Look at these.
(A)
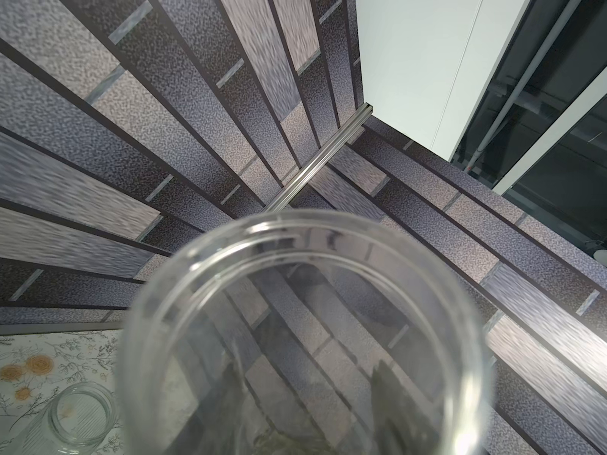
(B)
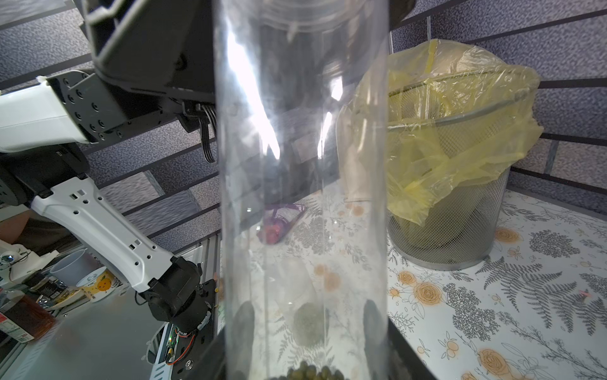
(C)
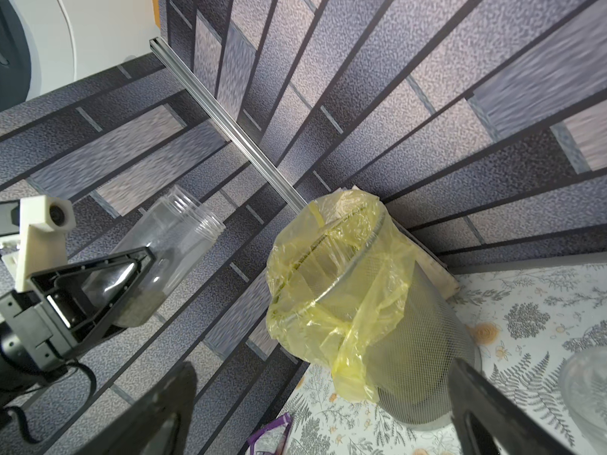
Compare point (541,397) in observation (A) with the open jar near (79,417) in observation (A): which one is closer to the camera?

It's the open jar near (79,417) in observation (A).

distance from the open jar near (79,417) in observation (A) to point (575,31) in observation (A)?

About 266.4 cm apart.

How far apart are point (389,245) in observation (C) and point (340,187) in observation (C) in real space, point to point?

Straight line: 40.3 cm.

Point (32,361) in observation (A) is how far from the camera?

44.5 cm.

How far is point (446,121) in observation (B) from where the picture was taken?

It's 24.7 cm away.

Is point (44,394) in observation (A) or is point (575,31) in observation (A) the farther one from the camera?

The farther one is point (575,31) in observation (A).

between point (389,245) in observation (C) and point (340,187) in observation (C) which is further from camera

Probably point (340,187) in observation (C).

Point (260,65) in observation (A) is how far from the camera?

It's 52.4 cm away.

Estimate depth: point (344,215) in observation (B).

Looks like 6.3 cm.

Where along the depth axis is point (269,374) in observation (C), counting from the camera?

73.1 cm from the camera.

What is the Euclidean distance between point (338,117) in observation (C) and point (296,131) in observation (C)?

Around 14.6 cm, point to point.

